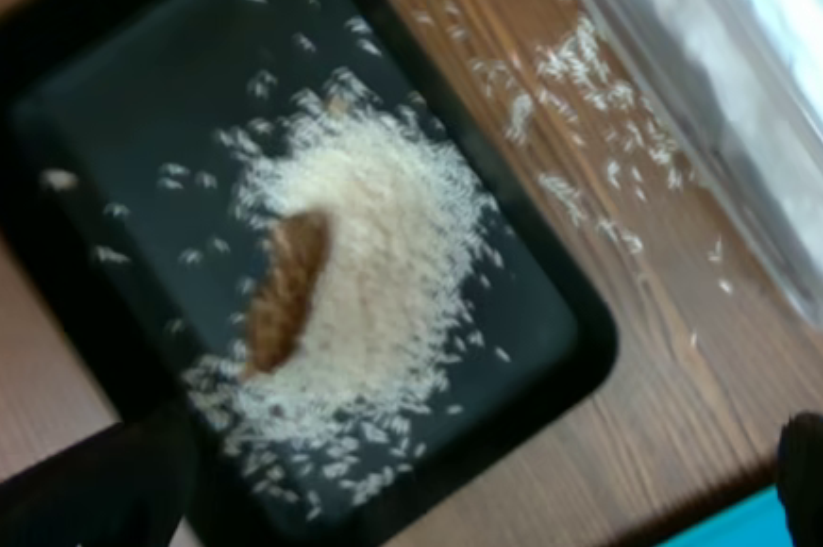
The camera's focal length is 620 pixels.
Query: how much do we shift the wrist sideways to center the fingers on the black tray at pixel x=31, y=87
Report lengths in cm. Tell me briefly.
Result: For the black tray: 21.6 centimeters left.
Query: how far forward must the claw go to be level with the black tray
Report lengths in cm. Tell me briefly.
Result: Approximately 21.3 centimeters.
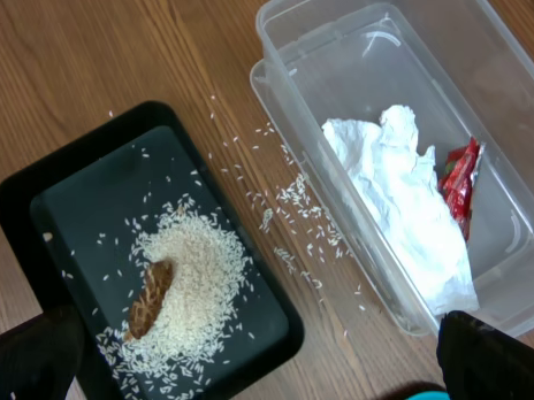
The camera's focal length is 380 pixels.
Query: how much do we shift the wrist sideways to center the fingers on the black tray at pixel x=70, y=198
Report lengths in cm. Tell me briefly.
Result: For the black tray: 19.4 centimeters left.
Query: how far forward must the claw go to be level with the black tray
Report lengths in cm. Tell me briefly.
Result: Approximately 26.6 centimeters.
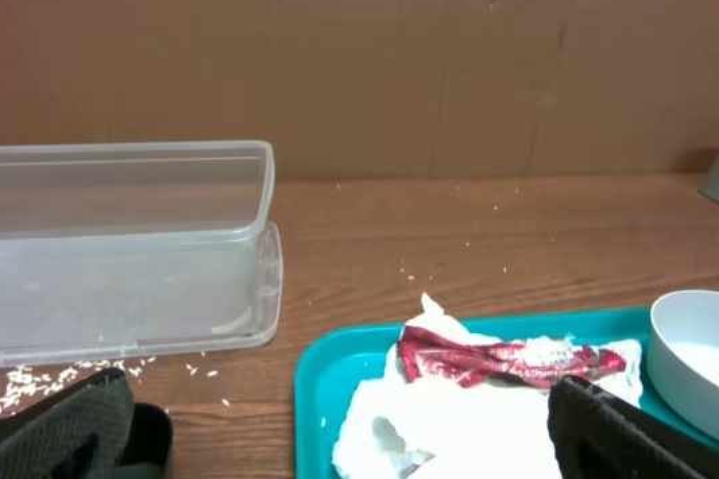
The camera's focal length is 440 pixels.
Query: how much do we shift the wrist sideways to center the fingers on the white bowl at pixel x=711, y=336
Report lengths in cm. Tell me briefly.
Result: For the white bowl: 27.8 centimeters right.
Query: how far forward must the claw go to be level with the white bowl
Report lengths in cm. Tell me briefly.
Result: Approximately 19.1 centimeters.
